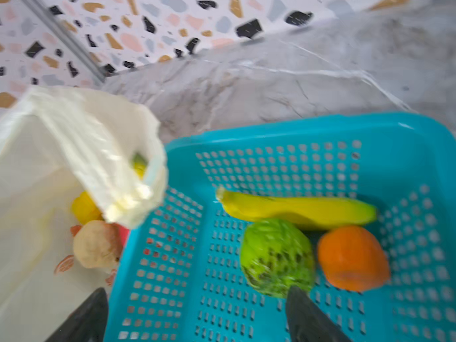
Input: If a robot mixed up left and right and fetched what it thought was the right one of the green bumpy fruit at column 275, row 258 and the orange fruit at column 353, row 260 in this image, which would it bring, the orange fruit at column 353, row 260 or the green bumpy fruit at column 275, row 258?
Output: The green bumpy fruit.
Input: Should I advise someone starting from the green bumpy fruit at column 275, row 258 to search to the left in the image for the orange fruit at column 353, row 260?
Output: No.
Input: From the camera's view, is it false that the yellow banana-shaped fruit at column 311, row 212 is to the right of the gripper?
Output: No.
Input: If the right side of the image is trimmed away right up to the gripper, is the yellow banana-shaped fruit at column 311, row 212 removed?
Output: Yes.
